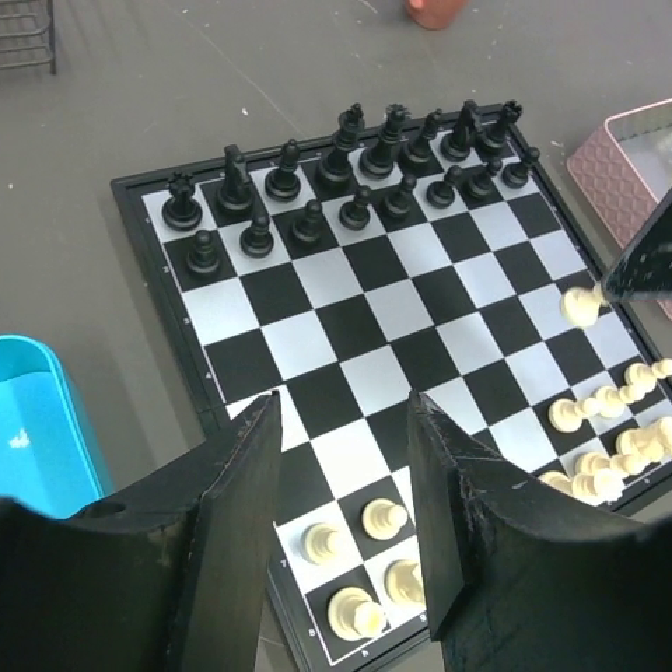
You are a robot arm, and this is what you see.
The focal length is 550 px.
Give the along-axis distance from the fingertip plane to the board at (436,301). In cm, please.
Around 16.9 centimeters forward.
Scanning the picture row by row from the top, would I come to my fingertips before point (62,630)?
Yes.
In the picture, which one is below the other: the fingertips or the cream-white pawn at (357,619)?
In the picture, the cream-white pawn at (357,619) is below the fingertips.
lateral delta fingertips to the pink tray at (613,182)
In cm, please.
My estimate is 21.8 centimeters to the right.
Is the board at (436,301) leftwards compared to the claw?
no
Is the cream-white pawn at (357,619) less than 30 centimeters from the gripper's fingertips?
yes
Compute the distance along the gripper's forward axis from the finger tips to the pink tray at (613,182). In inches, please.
About 11.7 inches.
